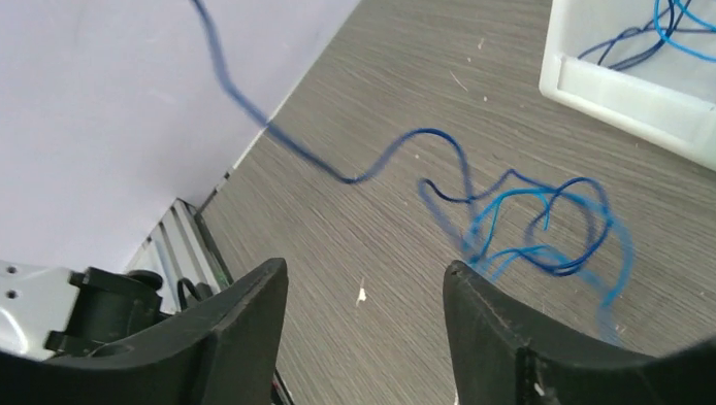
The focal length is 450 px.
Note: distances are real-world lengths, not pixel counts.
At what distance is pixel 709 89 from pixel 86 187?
67.6 centimetres

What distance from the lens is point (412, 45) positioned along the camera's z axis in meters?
0.470

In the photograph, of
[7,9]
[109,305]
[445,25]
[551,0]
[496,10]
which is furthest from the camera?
[7,9]

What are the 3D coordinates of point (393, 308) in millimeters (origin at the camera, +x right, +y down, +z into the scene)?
(27, 79, 329)

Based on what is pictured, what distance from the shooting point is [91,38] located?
545 mm

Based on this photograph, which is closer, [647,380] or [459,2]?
[647,380]

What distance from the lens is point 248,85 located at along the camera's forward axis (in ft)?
2.175

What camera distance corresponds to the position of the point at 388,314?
33.0cm

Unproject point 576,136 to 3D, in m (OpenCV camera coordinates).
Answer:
(0.147, -0.044, 0.296)

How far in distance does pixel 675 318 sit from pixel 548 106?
0.169 m

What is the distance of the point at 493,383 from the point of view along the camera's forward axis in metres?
0.090

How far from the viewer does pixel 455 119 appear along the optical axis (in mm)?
379

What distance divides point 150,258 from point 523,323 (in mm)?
645

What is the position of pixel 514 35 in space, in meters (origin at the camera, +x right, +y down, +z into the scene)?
(0.133, -0.142, 0.379)

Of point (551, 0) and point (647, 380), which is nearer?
point (647, 380)

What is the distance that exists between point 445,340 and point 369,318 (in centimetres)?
6.9

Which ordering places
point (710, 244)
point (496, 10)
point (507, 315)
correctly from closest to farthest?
point (507, 315) < point (710, 244) < point (496, 10)

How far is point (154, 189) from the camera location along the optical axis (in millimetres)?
660

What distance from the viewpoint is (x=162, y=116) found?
62.3 centimetres

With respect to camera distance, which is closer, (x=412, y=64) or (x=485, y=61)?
(x=485, y=61)

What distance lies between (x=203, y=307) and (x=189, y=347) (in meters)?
0.026

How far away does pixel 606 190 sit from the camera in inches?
10.50

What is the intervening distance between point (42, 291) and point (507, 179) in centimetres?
33.9
